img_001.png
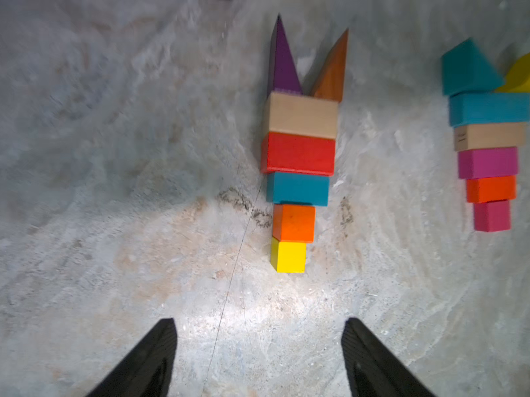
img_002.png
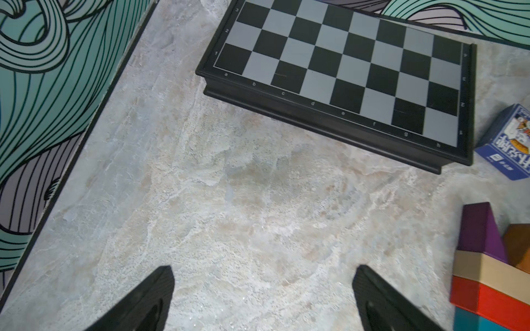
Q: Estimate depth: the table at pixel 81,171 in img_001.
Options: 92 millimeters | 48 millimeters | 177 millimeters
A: 177 millimeters
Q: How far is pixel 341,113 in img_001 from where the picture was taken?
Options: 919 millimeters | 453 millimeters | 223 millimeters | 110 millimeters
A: 223 millimeters
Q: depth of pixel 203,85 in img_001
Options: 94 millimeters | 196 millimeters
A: 196 millimeters
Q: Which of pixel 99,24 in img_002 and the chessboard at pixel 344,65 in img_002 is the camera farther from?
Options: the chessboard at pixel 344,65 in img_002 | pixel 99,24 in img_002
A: pixel 99,24 in img_002
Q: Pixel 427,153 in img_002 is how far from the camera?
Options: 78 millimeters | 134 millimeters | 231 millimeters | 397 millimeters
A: 231 millimeters
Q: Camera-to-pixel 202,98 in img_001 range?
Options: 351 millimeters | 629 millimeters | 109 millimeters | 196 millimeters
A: 196 millimeters
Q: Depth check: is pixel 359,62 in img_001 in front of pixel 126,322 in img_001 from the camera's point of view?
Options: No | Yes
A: No
